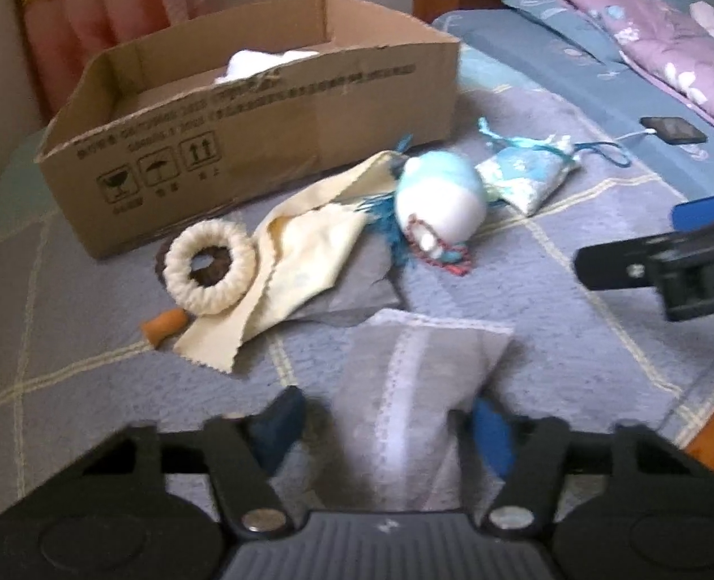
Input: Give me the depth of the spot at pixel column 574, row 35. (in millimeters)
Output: 787mm
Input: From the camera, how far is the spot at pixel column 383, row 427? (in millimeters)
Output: 132mm
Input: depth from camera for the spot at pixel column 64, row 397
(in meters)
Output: 0.167m
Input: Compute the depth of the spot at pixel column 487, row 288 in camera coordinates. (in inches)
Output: 7.9in
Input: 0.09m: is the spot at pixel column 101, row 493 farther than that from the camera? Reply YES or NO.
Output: NO
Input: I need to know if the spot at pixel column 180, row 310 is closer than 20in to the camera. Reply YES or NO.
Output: YES
